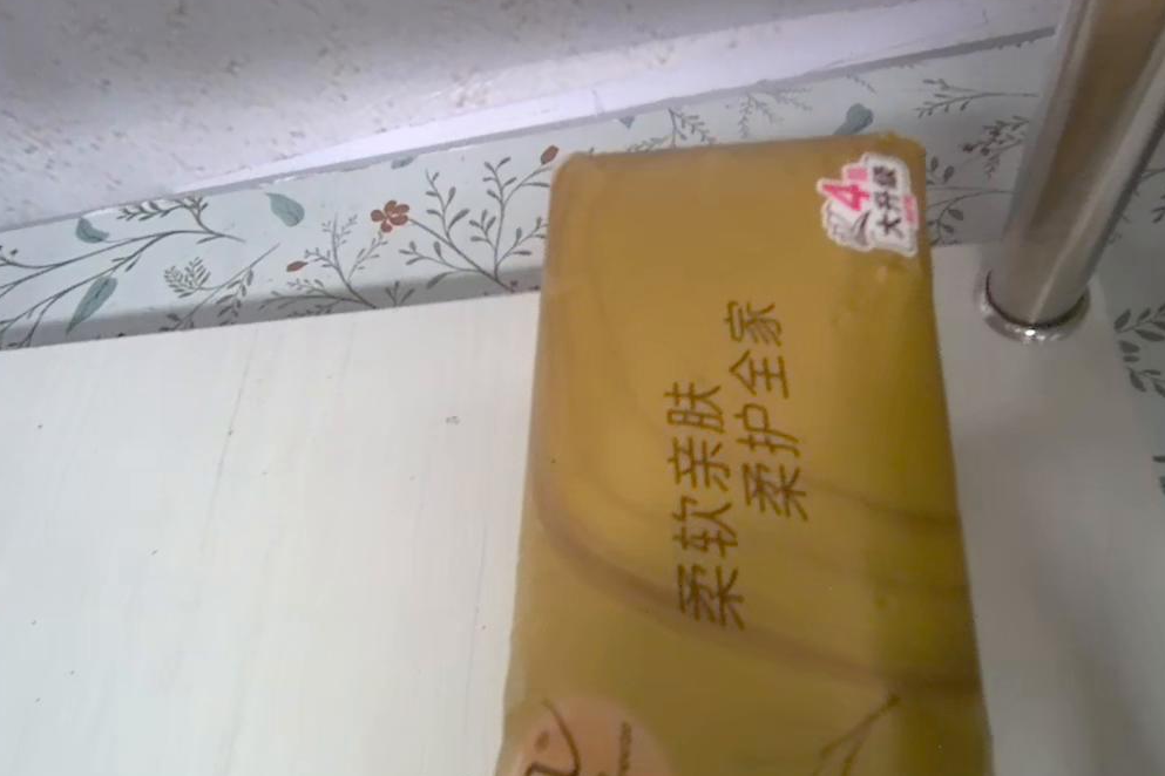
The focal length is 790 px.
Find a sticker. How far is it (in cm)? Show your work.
Location: (865, 199)
Edges: (821, 204), (918, 204)
Size in the image = 918 − 821 = 97 px
Actual size ≈ 2.0 cm
Distance = focal length × actual size ÷ size in the image = 790 × 2.0 ÷ 97 = 16.3 cm
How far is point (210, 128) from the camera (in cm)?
41.6
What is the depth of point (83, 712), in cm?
22.0
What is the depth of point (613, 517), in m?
0.130
